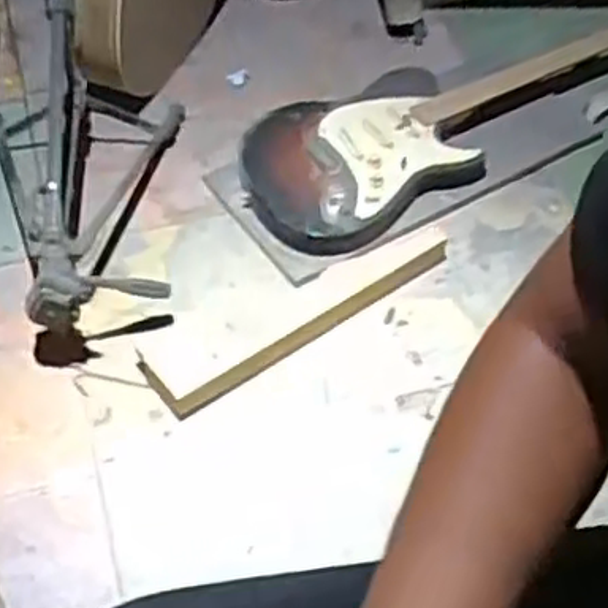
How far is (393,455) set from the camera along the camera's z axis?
1.266 metres

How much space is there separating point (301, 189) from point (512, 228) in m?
0.329

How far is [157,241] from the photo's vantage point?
1467 mm

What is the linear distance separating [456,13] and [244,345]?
0.820 m

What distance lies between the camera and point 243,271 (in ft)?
4.642

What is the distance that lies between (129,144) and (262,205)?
12.15 inches

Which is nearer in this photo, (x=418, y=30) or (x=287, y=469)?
(x=287, y=469)

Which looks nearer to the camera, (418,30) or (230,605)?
(230,605)

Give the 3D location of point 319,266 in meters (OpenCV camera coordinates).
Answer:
(0.021, -0.054, 1.412)

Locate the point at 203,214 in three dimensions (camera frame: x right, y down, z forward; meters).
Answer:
(-0.155, -0.137, 1.480)

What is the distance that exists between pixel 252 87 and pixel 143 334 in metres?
0.555

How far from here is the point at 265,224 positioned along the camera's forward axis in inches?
56.48

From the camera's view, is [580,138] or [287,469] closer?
[287,469]

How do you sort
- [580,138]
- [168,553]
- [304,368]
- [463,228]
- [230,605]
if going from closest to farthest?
[230,605] → [168,553] → [304,368] → [463,228] → [580,138]

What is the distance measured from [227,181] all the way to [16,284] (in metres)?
0.360

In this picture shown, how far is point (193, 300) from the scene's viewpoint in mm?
1389

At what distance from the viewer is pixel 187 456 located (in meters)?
1.243

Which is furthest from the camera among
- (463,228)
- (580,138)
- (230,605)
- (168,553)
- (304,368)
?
(580,138)

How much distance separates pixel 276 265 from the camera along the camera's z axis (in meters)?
1.418

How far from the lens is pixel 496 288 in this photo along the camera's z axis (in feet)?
4.699

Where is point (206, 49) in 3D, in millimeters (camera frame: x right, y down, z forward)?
(-176, -456, 1739)

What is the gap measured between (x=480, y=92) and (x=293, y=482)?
0.759 meters

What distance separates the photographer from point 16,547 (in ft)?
3.752
